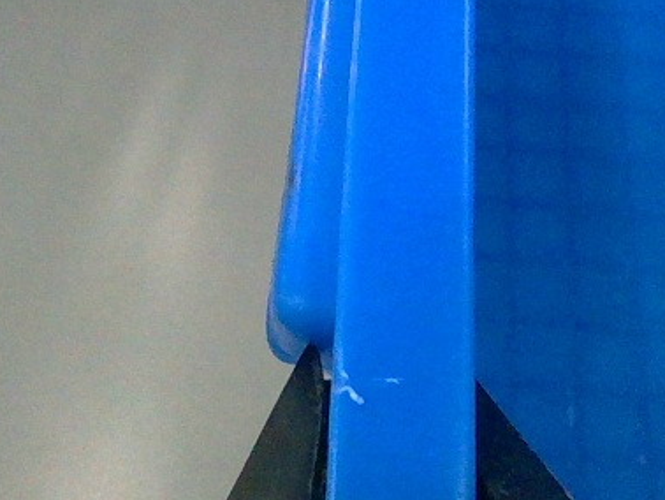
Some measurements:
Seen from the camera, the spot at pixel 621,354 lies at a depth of 238 mm.
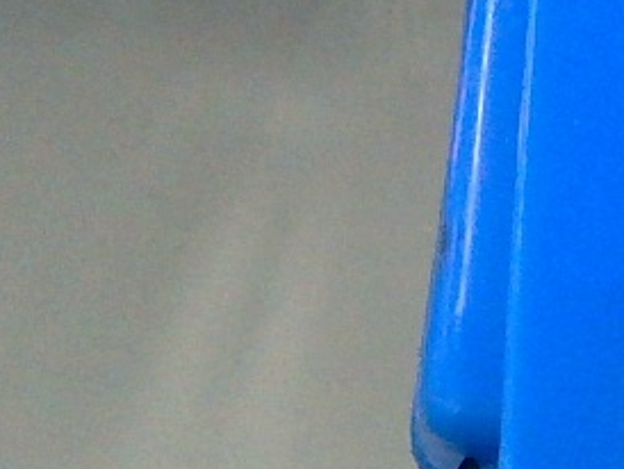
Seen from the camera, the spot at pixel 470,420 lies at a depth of 80 mm.
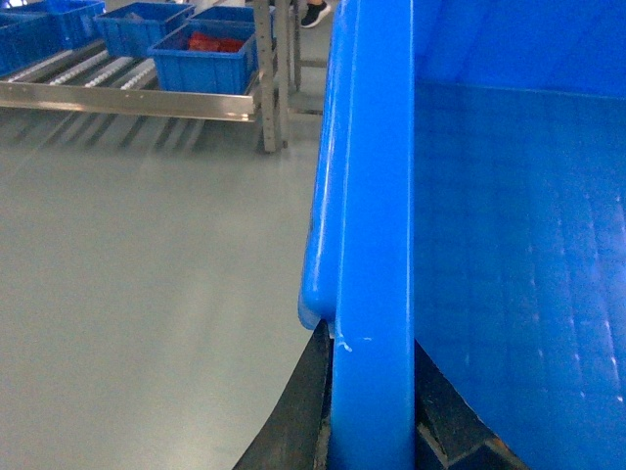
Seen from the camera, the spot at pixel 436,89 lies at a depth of 259 mm.
